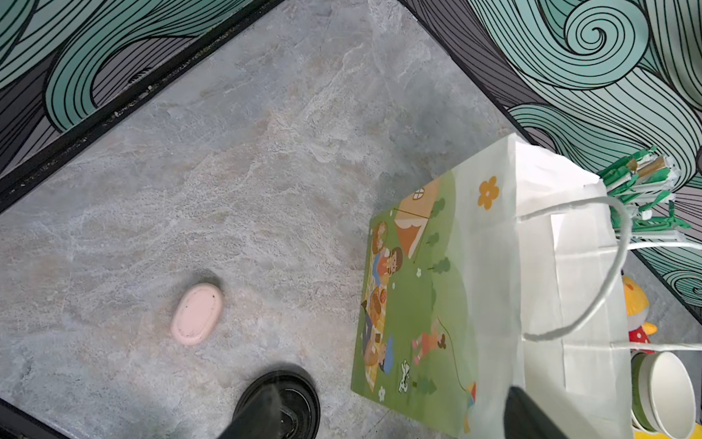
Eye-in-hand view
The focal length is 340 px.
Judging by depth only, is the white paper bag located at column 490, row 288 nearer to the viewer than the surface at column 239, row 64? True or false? True.
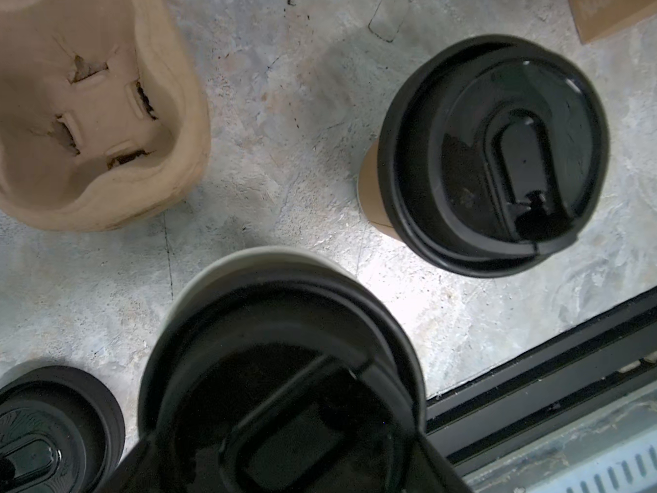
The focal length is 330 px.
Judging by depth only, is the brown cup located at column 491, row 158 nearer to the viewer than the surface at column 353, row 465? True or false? False.
